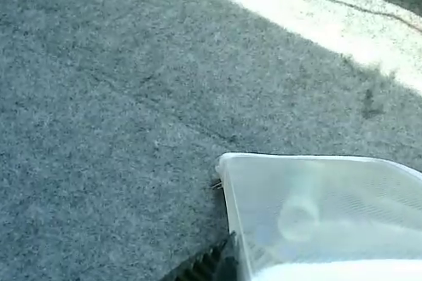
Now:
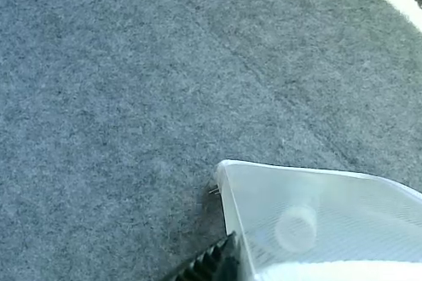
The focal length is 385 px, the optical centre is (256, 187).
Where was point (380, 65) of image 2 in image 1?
[232, 33]
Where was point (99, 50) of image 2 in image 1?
out of view
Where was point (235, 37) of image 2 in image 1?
[75, 51]
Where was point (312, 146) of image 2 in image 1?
[187, 138]
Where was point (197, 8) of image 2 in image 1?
[25, 34]
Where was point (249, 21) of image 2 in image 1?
[84, 30]
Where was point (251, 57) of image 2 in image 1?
[98, 67]
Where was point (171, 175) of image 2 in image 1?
[52, 218]
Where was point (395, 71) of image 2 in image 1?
[247, 34]
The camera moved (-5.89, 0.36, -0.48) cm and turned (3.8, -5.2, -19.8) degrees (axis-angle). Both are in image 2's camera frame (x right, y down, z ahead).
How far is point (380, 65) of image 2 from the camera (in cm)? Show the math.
In image 1: (232, 33)
Lens distortion: small
With the camera's turn undone = (232, 33) rotated by (-3.8, 5.2, 19.8) degrees = (315, 68)
Disparity in x = 315 − 380 = -65 px
Pixels from centre = 315 − 256 = 59 px
Depth = (focal length × move right − pixels from centre × move ahead) / disparity = (385 × (-5.89) − 59 × (-0.48)) / (-65) = (-2267.65 − (-28.32)) / (-65) = -2239.33 / (-65) = 34.5 cm
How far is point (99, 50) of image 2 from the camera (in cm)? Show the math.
In image 1: out of view, so can't triangulate
Depth by eye ≈ 33.4 cm
